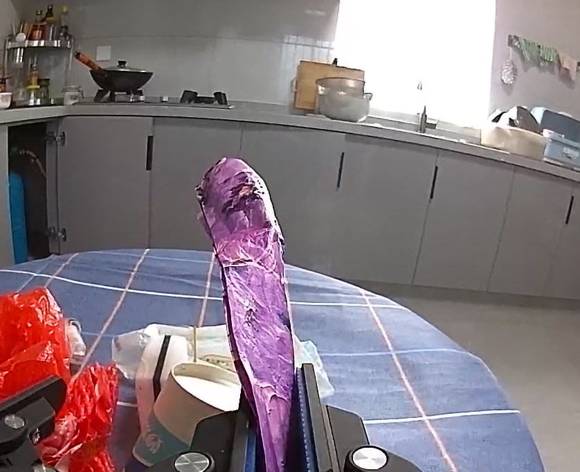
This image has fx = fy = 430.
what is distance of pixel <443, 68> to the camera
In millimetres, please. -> Approx. 2220 mm.
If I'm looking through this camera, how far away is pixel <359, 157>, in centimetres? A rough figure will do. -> Approx. 178 cm.
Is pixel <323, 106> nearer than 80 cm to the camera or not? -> Nope.
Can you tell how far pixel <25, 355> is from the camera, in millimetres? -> Approx. 158 mm.
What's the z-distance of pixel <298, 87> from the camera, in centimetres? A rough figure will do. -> Approx. 214 cm.
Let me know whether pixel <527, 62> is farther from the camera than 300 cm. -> Nope.
